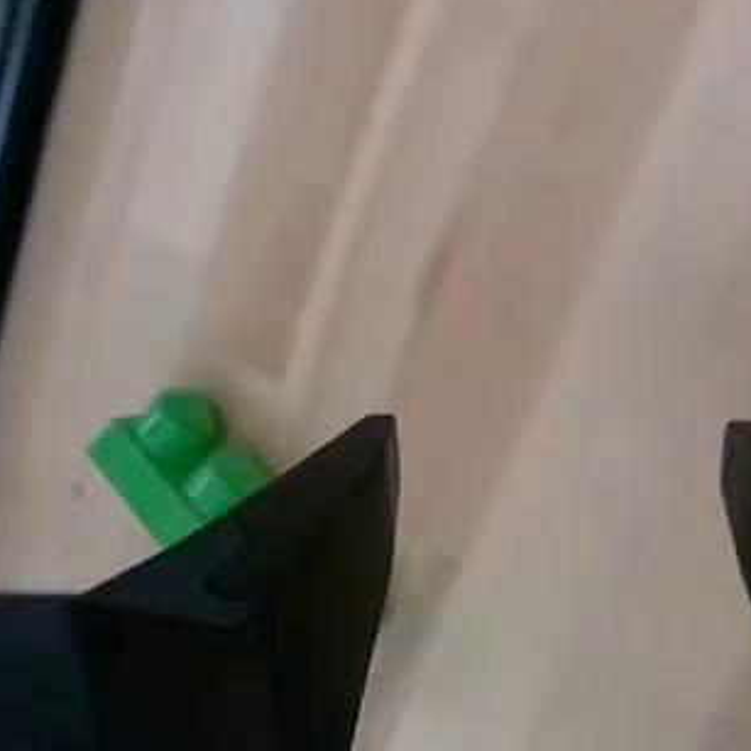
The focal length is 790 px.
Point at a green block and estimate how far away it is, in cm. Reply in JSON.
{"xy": [182, 478], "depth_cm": 29.6}
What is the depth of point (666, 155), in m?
0.244
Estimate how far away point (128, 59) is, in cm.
31.8
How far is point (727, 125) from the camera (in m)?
0.236
